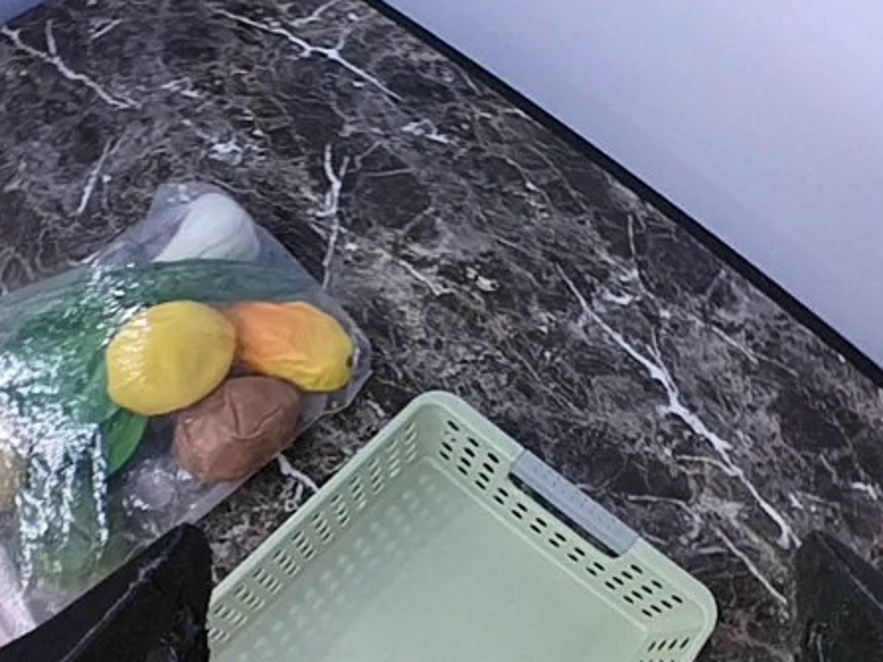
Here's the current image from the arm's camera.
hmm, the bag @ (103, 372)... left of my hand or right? Easy: left.
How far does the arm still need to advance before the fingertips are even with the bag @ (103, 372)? I'd say 215 mm.
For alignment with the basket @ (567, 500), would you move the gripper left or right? Right, I think.
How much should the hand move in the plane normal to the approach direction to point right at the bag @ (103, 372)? The gripper should go 234 mm left and 136 mm down.
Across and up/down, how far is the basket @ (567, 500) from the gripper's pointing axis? Shift 36 mm right and 189 mm down.
